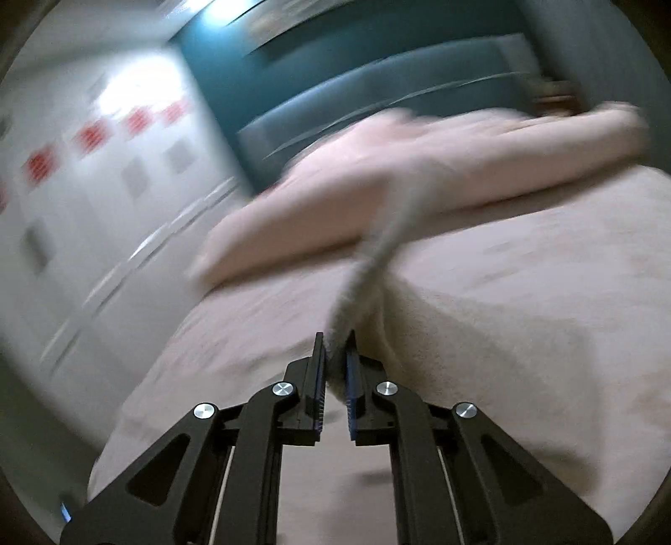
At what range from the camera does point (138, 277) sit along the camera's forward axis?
3.595ft

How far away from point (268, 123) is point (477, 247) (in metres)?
1.551

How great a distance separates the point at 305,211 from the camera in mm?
663

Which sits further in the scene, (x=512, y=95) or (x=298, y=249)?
(x=512, y=95)

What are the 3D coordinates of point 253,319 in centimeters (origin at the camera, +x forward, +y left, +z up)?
(56.6, 18.9, -10.2)

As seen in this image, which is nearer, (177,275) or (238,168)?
(177,275)

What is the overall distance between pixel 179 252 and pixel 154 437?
128.2 cm

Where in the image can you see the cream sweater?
(360, 293)

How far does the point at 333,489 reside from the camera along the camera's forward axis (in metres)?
0.208

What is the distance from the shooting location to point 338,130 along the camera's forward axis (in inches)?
54.29

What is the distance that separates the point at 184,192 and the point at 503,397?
1.860 m

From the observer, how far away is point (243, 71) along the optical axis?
4.405 ft

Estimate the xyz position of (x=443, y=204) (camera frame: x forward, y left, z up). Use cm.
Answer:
(57.3, -26.2, 17.2)

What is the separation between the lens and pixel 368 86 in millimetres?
1209

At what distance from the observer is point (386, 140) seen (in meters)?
0.910

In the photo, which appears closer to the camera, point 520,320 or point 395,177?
point 520,320

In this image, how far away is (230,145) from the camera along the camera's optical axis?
168.4 centimetres

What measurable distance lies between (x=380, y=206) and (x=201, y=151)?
5.550ft
